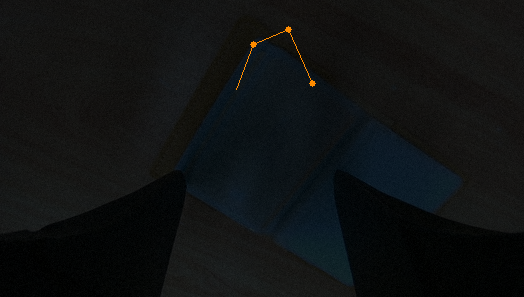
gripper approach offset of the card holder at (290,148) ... 12 millimeters
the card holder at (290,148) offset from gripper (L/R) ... Right 23 millimeters
